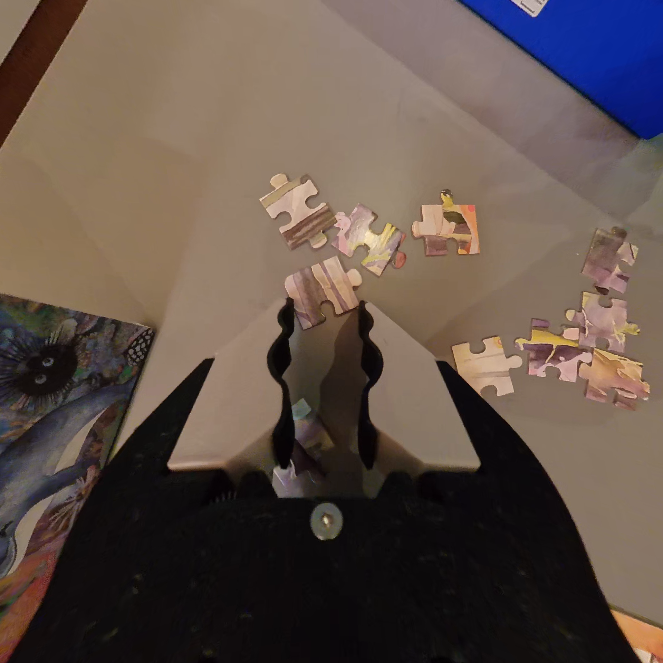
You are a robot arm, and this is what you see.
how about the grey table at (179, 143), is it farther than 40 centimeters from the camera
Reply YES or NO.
NO.
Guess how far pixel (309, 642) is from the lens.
It's 3.8 centimeters away.
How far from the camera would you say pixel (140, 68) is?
The camera is 15.7 centimeters from pixel (140, 68).
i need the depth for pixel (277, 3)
It's about 17.0 centimeters away.
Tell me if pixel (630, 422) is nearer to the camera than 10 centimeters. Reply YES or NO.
NO.
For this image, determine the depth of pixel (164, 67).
Somewhere near 15.8 centimeters.
